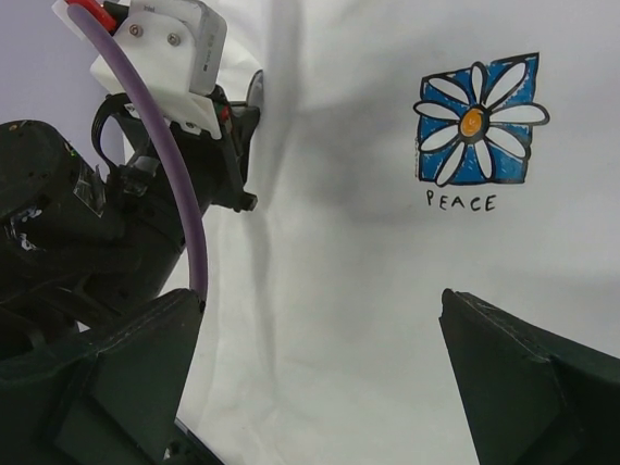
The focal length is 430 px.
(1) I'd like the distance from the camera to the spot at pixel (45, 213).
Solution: 16.5 cm.
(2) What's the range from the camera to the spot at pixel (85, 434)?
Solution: 8.4 cm.
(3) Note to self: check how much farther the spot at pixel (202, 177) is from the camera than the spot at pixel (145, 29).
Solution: 7.0 cm.
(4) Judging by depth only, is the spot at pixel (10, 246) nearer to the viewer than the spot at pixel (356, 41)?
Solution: Yes.
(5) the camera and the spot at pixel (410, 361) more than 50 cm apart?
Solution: No.
